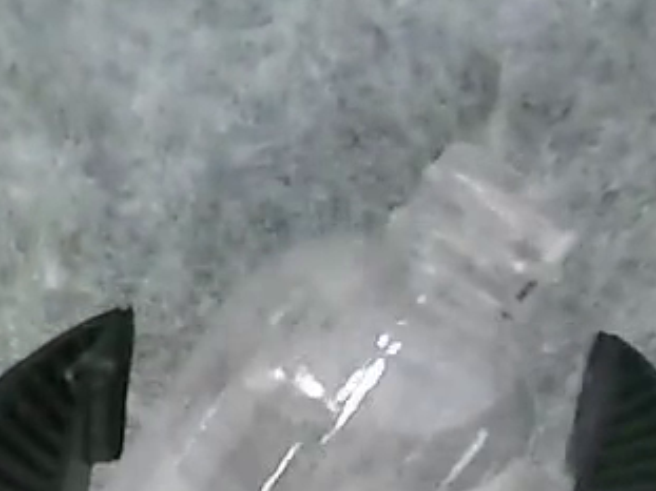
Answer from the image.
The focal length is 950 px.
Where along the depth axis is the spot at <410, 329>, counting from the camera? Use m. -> 0.145 m
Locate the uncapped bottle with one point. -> <376, 411>
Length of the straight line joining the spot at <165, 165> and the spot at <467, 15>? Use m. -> 0.045 m
